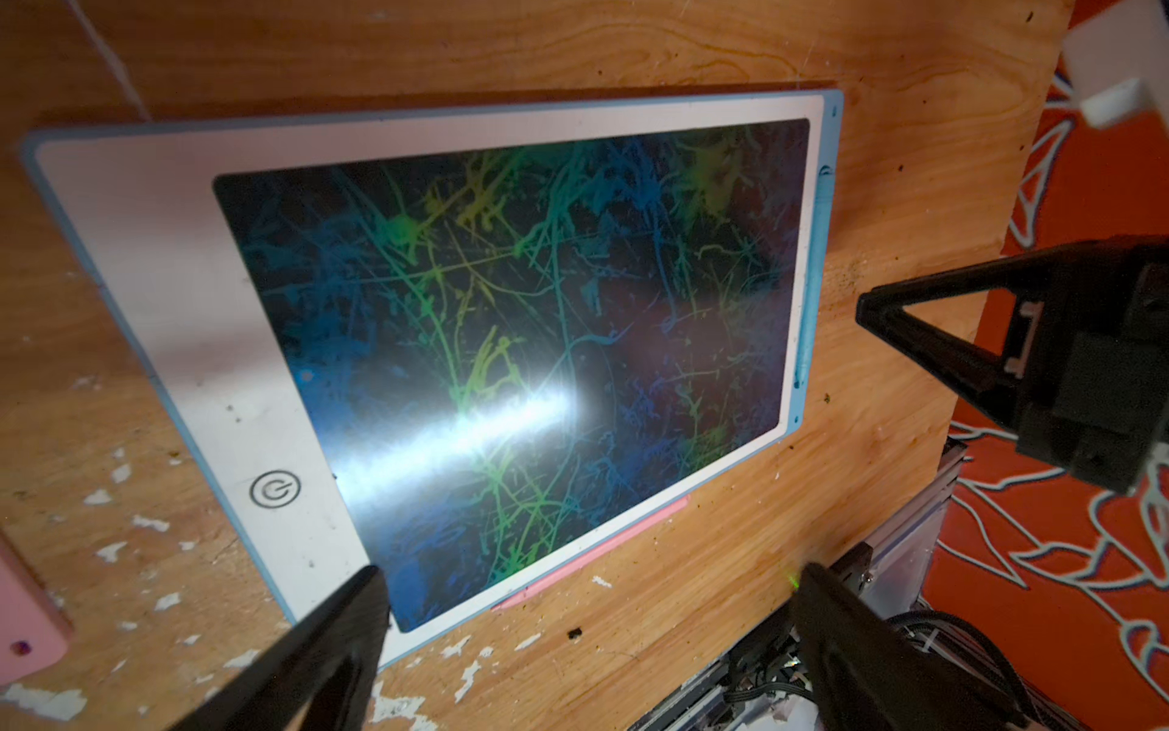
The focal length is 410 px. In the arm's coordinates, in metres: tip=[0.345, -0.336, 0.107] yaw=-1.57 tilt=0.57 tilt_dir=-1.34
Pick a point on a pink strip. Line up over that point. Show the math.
Pink strip: at (679, 504)
Where the gripper would land: (480, 430)
Error right in the image ≈ 0.112 m
Error up in the image ≈ -0.079 m
Image right, in the arm's axes = (cos(yaw), sin(yaw)) = (cos(-1.57), sin(-1.57)) = (0.001, -1.000)
Image up, in the arm's axes = (-sin(yaw), cos(yaw)) = (1.000, 0.001)
Move = error right × image right + error up × image up = 0.112 × (0.001, -1.000) + (-0.079) × (1.000, 0.001) = (-0.079, -0.112) m
Goal = tip + move = (0.345, -0.336) + (-0.079, -0.112) = (0.266, -0.448) m
Length of the move = √((-0.079)² + (-0.112)²) = 0.137 m
Already lined up (within 0.02 m)? 0.137 ≥ 0.02, so no
